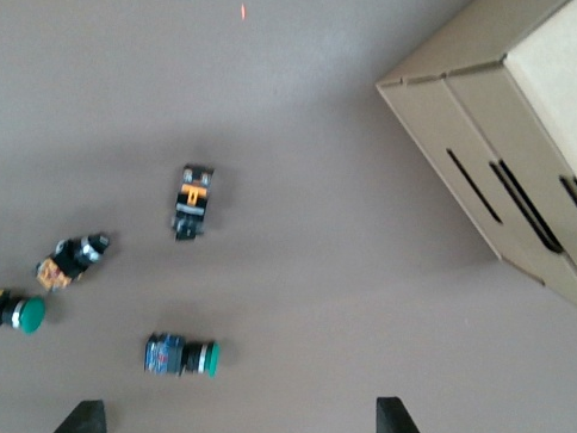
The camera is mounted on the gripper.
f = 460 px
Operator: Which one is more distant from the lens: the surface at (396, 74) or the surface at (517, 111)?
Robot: the surface at (396, 74)
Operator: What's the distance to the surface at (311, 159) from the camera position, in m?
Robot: 0.481 m
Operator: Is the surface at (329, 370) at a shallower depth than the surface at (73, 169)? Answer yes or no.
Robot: no
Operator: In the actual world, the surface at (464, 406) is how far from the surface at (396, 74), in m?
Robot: 0.406 m
